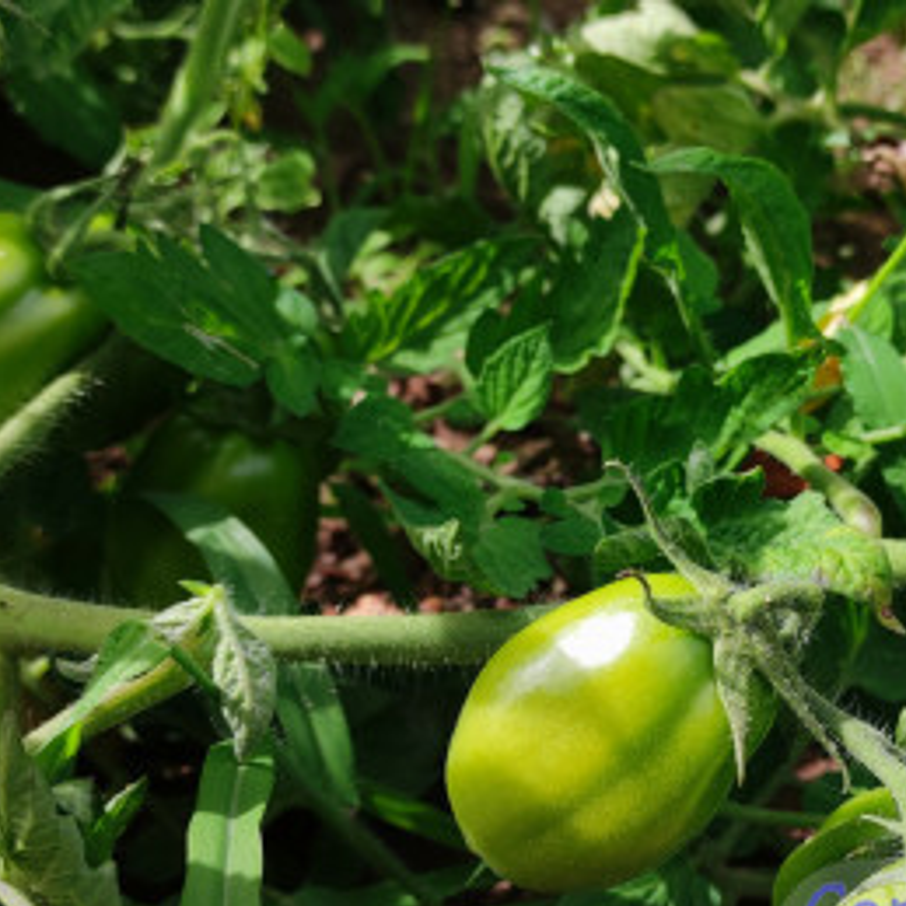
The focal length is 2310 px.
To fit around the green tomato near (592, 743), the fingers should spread 1.8 inches.
